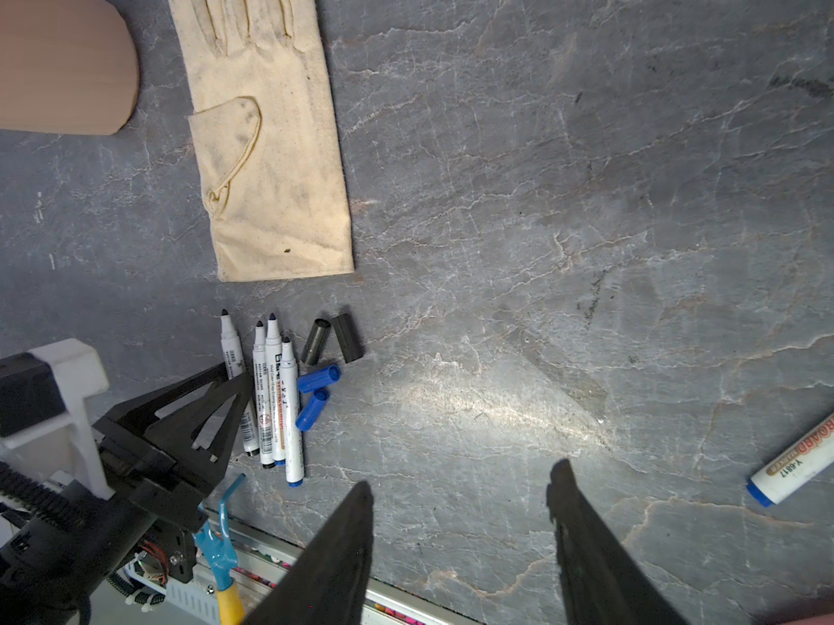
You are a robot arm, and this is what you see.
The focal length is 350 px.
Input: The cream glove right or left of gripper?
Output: left
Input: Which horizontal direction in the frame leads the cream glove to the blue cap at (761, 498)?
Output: right
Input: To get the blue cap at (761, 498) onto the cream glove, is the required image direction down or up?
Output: up
